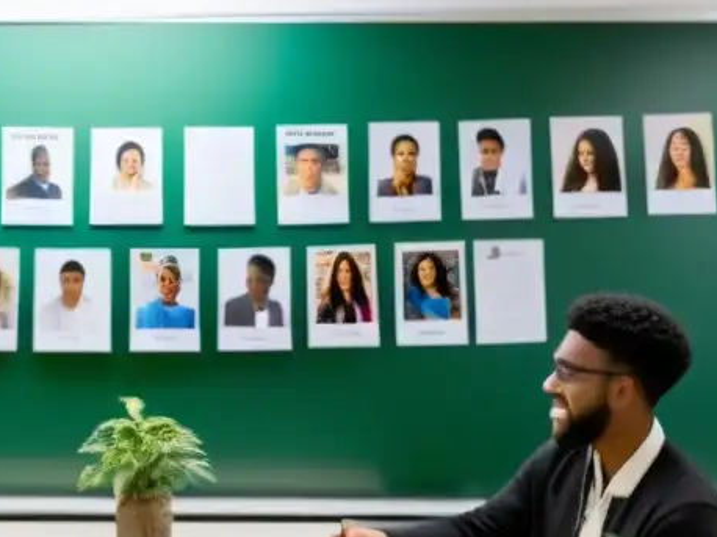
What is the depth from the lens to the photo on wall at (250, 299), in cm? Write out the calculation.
Edge pixels: (254, 248), (254, 352)
Actual size across the line of sight: about 29.5 cm
Size in pixels = 352 - 248 = 104 px
Focal length: about 1260 px
Distance = focal length * actual size / size in pixels = 1260 * 29.5 / 104 = 357.4 cm
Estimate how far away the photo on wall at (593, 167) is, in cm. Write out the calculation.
Edge pixels: (588, 116), (588, 218)
Actual size across the line of sight: about 29.1 cm
Size in pixels = 218 - 116 = 102 px
Distance = focal length * actual size / size in pixels = 1260 * 29.1 / 102 = 359.5 cm
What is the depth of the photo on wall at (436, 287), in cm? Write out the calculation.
Edge pixels: (431, 242), (431, 346)
Actual size across the line of sight: about 29.7 cm
Size in pixels = 346 - 242 = 104 px
Distance = focal length * actual size / size in pixels = 1260 * 29.7 / 104 = 359.8 cm
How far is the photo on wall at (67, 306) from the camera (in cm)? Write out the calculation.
Edge pixels: (72, 248), (72, 352)
Actual size across the line of sight: about 29.7 cm
Size in pixels = 352 - 248 = 104 px
Distance = focal length * actual size / size in pixels = 1260 * 29.7 / 104 = 359.8 cm
